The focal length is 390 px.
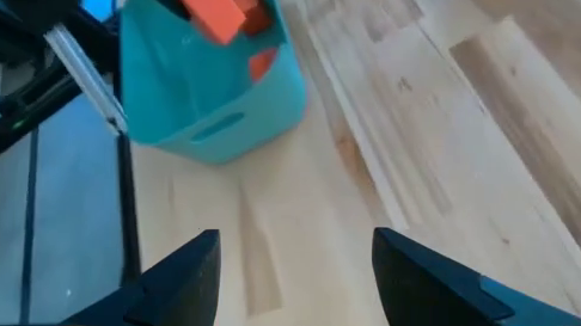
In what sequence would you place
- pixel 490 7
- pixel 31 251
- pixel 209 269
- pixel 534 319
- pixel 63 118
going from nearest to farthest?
pixel 534 319 < pixel 209 269 < pixel 490 7 < pixel 31 251 < pixel 63 118

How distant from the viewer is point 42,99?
512mm

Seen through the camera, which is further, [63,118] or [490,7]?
[63,118]

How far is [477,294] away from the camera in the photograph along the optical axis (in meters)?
0.069

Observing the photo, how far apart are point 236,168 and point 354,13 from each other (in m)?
0.170

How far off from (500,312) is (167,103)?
1.148ft

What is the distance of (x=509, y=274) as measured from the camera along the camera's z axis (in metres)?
0.227

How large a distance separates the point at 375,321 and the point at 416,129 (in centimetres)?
13.4

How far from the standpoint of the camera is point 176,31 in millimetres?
413

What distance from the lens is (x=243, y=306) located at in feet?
0.953

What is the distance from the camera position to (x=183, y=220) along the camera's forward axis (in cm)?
34.8

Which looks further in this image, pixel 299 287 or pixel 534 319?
pixel 299 287

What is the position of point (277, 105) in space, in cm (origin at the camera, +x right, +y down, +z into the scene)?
(-1.0, -4.3, 29.6)

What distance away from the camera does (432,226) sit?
10.00 inches

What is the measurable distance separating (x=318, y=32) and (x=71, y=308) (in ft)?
5.047

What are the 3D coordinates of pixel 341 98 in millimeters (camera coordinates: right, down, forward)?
(40, -52, 320)

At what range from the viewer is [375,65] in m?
0.317

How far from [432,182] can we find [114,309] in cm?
23.8

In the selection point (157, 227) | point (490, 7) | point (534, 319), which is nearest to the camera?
point (534, 319)

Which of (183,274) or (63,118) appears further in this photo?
(63,118)

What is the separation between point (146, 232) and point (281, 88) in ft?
0.637

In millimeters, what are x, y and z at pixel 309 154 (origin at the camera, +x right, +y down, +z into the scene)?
(14, -7, 314)

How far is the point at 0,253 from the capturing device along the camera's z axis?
174.4cm
